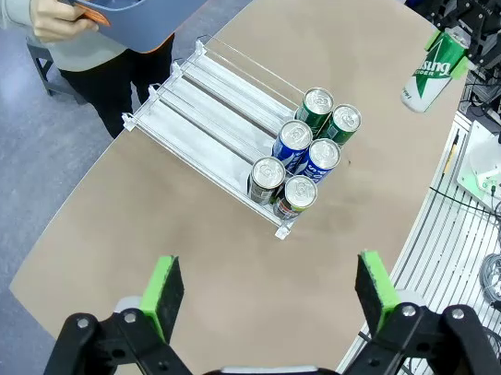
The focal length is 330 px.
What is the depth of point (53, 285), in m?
0.49
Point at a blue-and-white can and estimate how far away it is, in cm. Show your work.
Location: (293, 139)
Edges: (278, 135), (305, 152)
Apparent size = √((305 − 278)² + (152 − 135)²) = 32 px
True size ≈ 4.8 cm
Distance = focal length × true size / apparent size = 330 × 4.8 / 32 = 49.5 cm
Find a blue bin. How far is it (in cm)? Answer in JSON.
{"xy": [142, 24], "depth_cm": 39.7}
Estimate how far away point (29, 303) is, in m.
0.47
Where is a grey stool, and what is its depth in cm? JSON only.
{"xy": [58, 88], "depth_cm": 148.3}
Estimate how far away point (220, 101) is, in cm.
66.7
